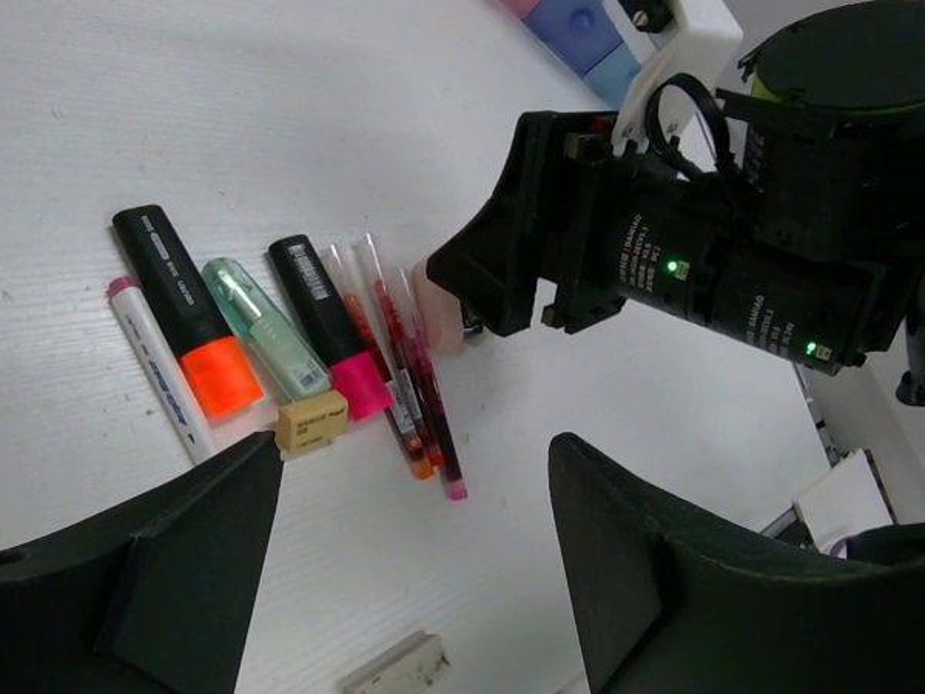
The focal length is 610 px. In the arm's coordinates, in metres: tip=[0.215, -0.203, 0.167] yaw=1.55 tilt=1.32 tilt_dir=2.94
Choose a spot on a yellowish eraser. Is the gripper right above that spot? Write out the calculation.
Yellowish eraser: at (310, 423)
Going straight down, the gripper lands at: (226, 521)
Error right in the picture ≈ 0.029 m
Error up in the picture ≈ 0.047 m
Picture right, in the arm's axes = (cos(yaw), sin(yaw)) = (cos(1.55), sin(1.55)) = (0.021, 1.000)
Picture up, in the arm's axes = (-sin(yaw), cos(yaw)) = (-1.000, 0.021)
Move = error right · picture right + error up · picture up = 0.029 · (0.021, 1.000) + 0.047 · (-1.000, 0.021) = (-0.046, 0.030) m
New position = tip + move = (0.215, -0.203) + (-0.046, 0.030) = (0.169, -0.173) m
Distance to move = √((-0.046)² + 0.030²) = 0.055 m
Lined up (within 0.02 m)? 0.055 ≥ 0.02, so no
